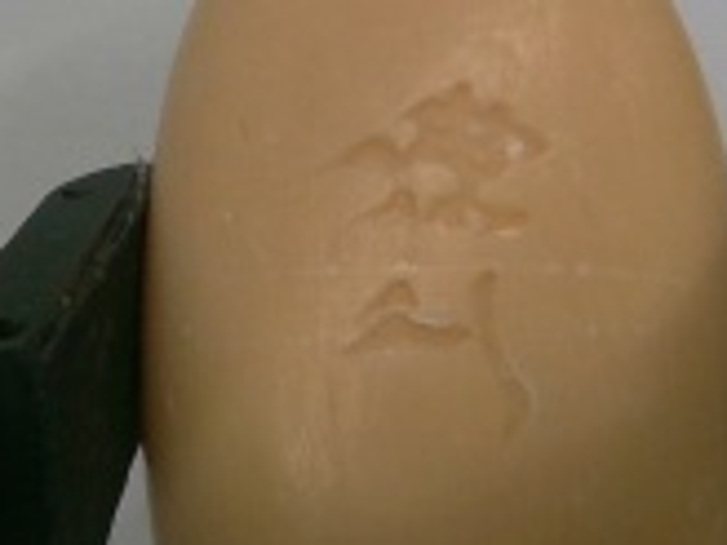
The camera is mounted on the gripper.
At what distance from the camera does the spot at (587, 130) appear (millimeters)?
81

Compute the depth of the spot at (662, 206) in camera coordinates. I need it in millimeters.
82

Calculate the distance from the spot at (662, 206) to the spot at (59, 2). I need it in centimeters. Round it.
14

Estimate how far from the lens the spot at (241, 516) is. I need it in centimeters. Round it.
8

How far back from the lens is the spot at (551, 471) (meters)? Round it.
0.07

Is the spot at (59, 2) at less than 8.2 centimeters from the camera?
no

